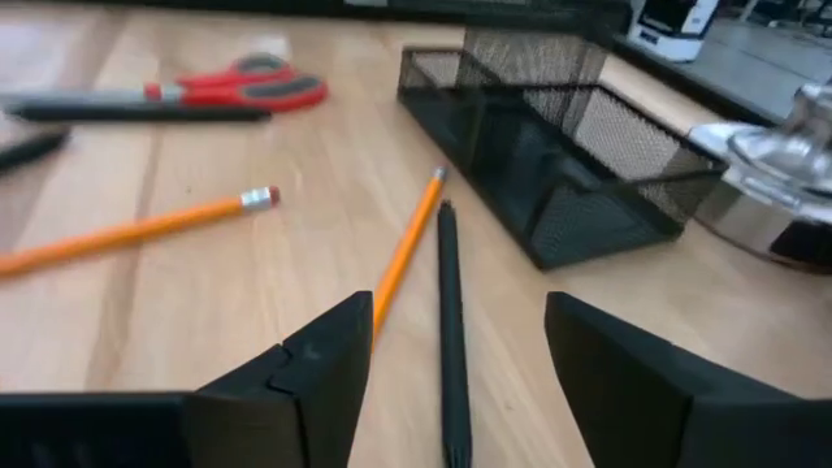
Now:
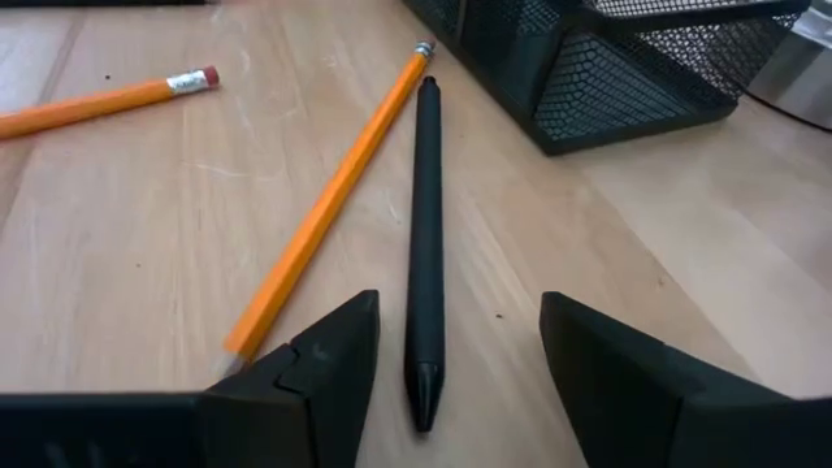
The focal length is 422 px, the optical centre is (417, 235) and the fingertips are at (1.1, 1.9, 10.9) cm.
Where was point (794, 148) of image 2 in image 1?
[727, 265]
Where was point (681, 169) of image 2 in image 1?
[643, 282]
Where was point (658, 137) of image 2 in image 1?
[625, 254]
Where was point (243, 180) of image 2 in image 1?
[306, 286]
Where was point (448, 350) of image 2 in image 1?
[474, 436]
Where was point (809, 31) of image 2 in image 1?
[733, 180]
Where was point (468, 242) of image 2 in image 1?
[483, 346]
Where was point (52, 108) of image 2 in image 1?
[153, 222]
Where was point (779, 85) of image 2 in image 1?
[716, 216]
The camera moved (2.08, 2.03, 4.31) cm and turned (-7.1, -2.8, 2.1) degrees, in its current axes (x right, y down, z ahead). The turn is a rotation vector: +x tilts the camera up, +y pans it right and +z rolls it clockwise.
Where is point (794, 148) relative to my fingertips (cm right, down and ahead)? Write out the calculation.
Match in image 1: (727, 265)
Lens distortion: small
Corrected for the turn = (727, 265) rotated by (7.1, 2.8, -2.1) degrees = (760, 201)
Parallax in y = 201 − 148 = 53 px
Pixels from centre = 201 − 235 = -34 px
Depth = (focal length × move down − pixels from centre × move ahead) ÷ parallax = (422 × 2.03 − (-34) × 4.31) ÷ 53 = (856.66 − (-146.54)) ÷ 53 = 1003.2 ÷ 53 = 18.9 cm
Right of the camera ≈ 17.1 cm
Down from the camera ≈ -3.9 cm
Offset = (right, down, depth) − fingertips = (17.1, -3.9, 18.9) − (1.1, 1.9, 10.9) = (16.0, -5.8, 8.0) cm
If I closed now, would that point be between the fingertips? no
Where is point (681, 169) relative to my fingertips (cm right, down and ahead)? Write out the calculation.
Match in image 1: (643, 282)
Lens distortion: small
Corrected for the turn = (643, 282) rotated by (7.1, 2.8, -2.1) degrees = (670, 221)
Parallax in y = 221 − 169 = 52 px
Pixels from centre = 221 − 235 = -14 px
Depth = (focal length × move down − pixels from centre × move ahead) ÷ parallax = (422 × 2.03 − (-14) × 4.31) ÷ 52 = (856.66 − (-60.34)) ÷ 52 = 917 ÷ 52 = 17.6 cm
Right of the camera = (x − centre x) × depth ÷ focal length = (681 − 417) × 17.6 ÷ 422 = 11.0 cm
Down from the camera = (y − centre y) × depth ÷ focal length = (169 − 235) × 17.6 ÷ 422 = -2.8 cm
Offset = (right, down, depth) − fingertips = (11.0, -2.8, 17.6) − (1.1, 1.9, 10.9) = (9.9, -4.7, 6.7) cm
If I closed now, would that point be between the fingertips? no
